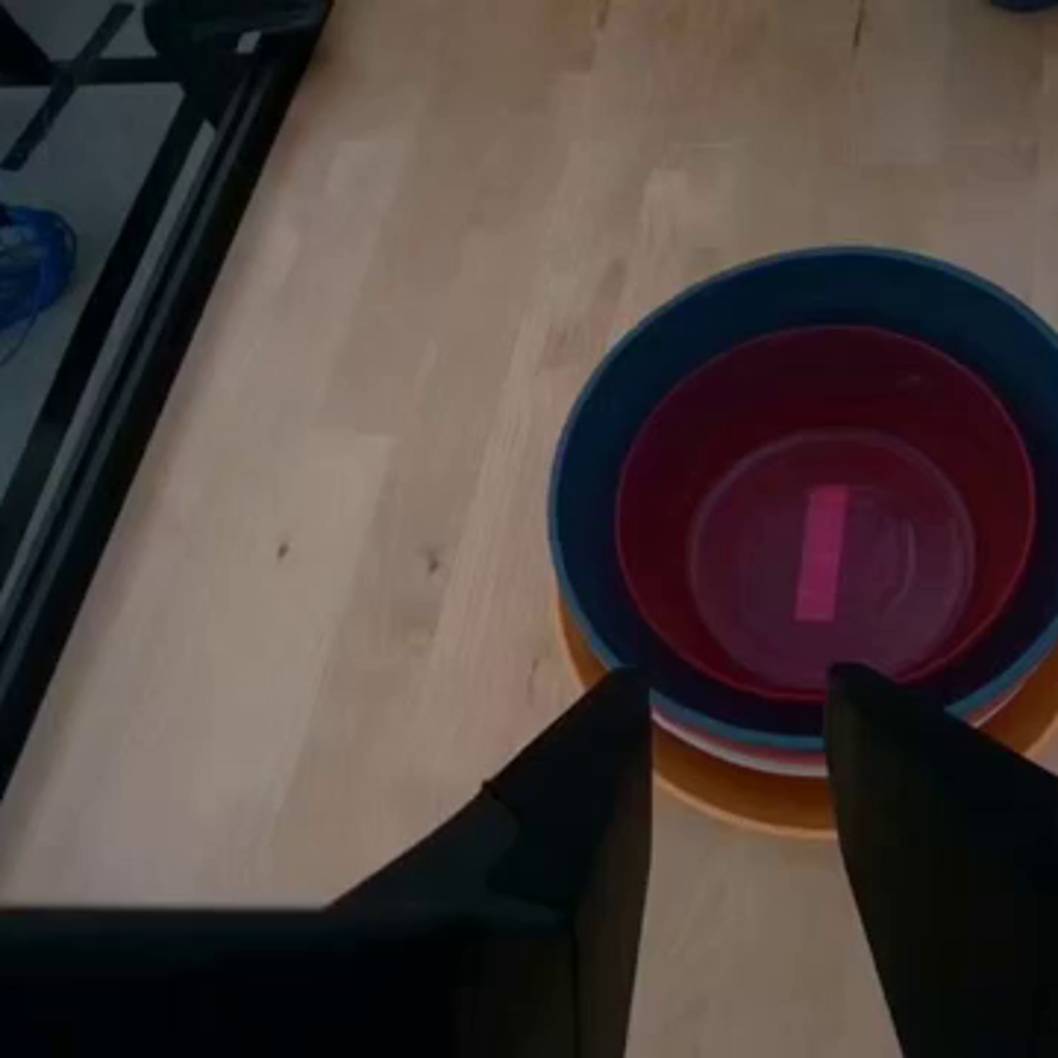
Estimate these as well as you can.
The width across the pink bowl works out to 12.2 cm.
